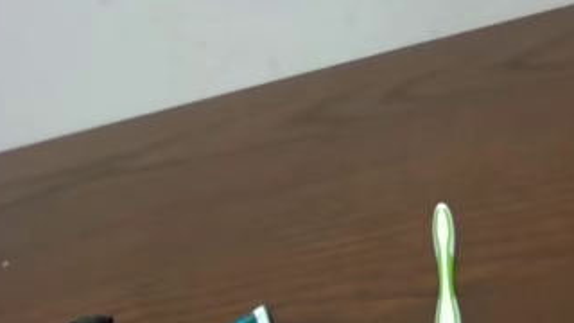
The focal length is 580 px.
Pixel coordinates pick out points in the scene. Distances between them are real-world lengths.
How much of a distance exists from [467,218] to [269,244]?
135 mm

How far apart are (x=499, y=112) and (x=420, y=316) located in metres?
0.213

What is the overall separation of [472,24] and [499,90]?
0.469 feet

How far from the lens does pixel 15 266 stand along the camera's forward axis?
1.601ft

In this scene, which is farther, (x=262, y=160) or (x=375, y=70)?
(x=375, y=70)

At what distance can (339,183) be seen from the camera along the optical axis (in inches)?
17.45

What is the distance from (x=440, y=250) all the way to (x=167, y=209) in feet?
0.777

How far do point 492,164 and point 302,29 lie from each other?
0.277 meters

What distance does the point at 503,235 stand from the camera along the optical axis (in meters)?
0.341

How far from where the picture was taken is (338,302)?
345mm

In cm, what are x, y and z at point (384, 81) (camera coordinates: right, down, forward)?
(9.7, -7.8, 56.1)

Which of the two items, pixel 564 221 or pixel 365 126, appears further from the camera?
pixel 365 126

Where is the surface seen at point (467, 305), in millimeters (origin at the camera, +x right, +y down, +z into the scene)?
(98, 79, 309)

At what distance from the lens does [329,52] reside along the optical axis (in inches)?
24.34

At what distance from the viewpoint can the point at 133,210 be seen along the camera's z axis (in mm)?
502

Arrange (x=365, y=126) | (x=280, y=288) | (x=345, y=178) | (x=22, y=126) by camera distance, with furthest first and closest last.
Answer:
(x=22, y=126), (x=365, y=126), (x=345, y=178), (x=280, y=288)

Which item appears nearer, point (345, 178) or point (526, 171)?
point (526, 171)

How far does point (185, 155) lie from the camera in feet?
1.825

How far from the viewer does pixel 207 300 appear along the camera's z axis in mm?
383

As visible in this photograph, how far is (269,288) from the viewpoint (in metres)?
0.373

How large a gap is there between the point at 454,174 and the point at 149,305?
0.222 metres

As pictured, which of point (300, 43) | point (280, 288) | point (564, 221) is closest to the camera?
point (564, 221)

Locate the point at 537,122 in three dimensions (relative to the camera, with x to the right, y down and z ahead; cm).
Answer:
(19.3, -2.9, 42.6)
